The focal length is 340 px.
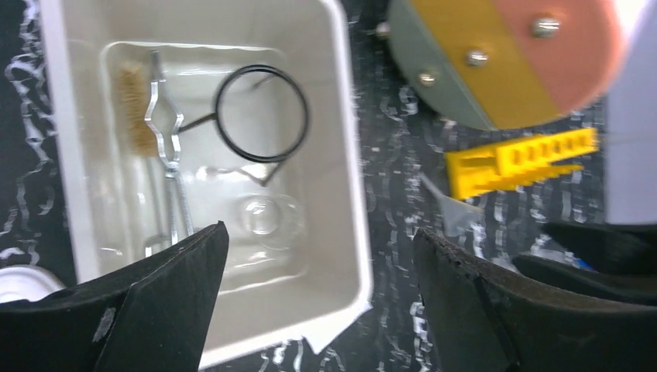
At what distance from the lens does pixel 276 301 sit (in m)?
0.33

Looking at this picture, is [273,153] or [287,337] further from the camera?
[273,153]

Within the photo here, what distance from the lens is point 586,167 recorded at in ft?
2.26

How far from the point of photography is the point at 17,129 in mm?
309

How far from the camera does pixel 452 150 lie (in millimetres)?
534

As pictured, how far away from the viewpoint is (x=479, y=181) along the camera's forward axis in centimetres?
53.7

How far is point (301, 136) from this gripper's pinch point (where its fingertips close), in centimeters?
15.9

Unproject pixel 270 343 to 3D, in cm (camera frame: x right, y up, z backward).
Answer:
(-4.1, -12.2, -26.3)

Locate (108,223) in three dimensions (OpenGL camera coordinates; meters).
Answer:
(-0.166, -0.026, -0.256)

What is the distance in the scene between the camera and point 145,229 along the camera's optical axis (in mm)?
348

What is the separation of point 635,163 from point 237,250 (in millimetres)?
830

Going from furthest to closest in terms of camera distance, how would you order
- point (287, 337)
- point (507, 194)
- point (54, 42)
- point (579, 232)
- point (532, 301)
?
point (507, 194), point (579, 232), point (287, 337), point (54, 42), point (532, 301)

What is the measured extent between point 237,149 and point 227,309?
0.516 ft

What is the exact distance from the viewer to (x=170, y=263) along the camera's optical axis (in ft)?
0.31

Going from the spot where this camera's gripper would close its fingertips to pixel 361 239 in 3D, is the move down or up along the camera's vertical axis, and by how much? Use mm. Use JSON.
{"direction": "down", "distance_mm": 27}

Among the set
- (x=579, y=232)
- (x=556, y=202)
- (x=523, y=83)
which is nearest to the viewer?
(x=579, y=232)

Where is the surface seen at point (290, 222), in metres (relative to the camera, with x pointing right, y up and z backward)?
(-0.040, -0.040, -0.415)

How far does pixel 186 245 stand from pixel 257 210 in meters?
0.29

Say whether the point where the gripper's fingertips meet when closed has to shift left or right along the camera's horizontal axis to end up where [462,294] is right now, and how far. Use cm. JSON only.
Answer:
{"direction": "right", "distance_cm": 4.2}

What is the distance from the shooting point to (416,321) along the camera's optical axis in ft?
1.66

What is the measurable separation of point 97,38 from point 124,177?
12.8 cm

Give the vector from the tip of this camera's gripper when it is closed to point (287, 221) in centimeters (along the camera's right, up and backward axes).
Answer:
(-4.1, -2.2, -26.5)

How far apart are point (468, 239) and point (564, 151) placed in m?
0.20

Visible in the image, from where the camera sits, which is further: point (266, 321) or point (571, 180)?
point (571, 180)

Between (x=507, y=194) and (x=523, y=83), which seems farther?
(x=507, y=194)

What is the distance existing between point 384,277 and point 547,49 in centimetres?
33.4

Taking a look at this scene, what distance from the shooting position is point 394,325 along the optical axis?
48.8 cm
